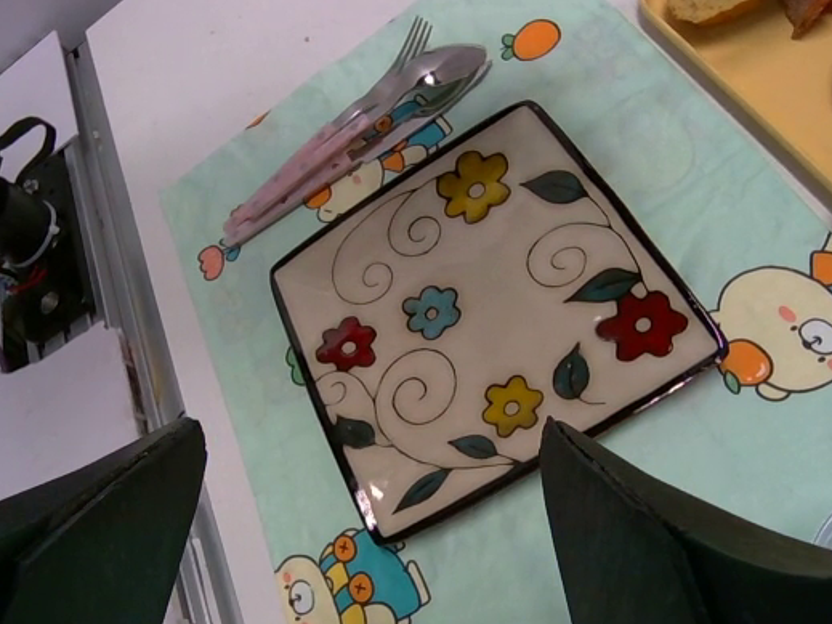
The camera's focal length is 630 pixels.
Input: Work out how far the square floral plate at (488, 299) is from the camera's viewpoint. (in inches)
Output: Approximately 14.7 inches
Input: How far ahead of the fingertips, along the approach axis, is the fork at (289, 175) (inches)?
Output: Approximately 12.7 inches
Input: What distance along the pointing axis separates the jaws from the mint placemat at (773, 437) (inches)?
Output: Approximately 3.2 inches
Input: Does the mint placemat appear on the left or right relative to the tool tip?
Output: Right
Input: Relative to the gripper, how far over to the left or right is the fork at (289, 175) (inches)?
Output: Left by 3.0 inches
Input: Should the hand be moved left or right to match up with the square floral plate?
Output: Right
